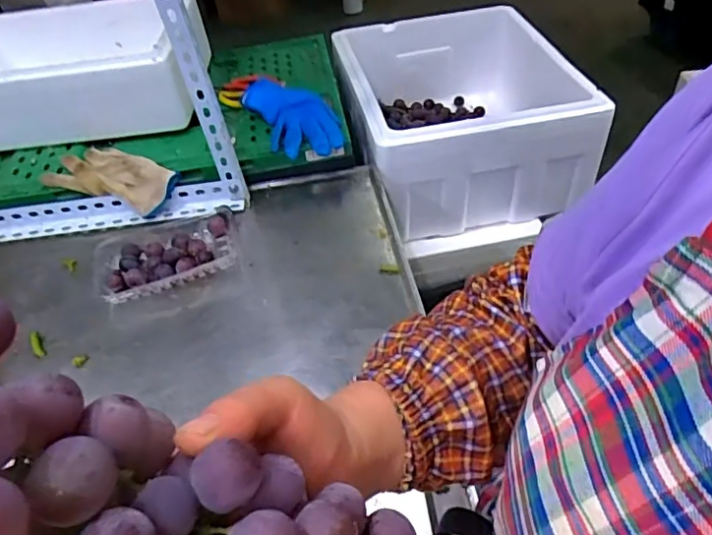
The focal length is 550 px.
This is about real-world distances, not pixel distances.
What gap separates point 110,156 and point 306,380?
48.1 cm

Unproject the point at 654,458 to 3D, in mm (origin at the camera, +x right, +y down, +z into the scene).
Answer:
(98, 63, 181)

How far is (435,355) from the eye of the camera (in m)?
0.32

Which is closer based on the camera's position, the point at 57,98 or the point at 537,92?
the point at 57,98

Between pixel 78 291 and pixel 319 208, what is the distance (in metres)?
0.34

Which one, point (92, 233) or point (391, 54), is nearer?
point (92, 233)

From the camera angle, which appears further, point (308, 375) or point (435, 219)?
point (435, 219)

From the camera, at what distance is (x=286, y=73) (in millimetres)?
971

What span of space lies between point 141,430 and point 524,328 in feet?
0.77

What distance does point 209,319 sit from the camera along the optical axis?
66.7 centimetres

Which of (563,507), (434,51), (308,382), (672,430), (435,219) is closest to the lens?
(672,430)

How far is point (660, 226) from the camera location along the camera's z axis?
21.1 cm

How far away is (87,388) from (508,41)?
3.037 feet

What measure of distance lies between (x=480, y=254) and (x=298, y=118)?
373mm

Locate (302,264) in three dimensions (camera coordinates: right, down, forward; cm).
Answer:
(-6.9, -0.4, 71.0)

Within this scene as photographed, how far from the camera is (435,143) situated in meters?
0.79

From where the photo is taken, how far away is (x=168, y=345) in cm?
64.8

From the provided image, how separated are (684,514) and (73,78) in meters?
0.89

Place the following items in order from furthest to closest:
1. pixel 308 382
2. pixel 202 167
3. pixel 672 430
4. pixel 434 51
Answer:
pixel 434 51, pixel 202 167, pixel 308 382, pixel 672 430

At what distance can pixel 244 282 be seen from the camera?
2.281ft

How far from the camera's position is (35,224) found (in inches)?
31.38

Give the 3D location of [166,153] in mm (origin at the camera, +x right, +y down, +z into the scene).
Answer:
(-292, -175, 853)

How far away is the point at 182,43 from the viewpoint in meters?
0.66
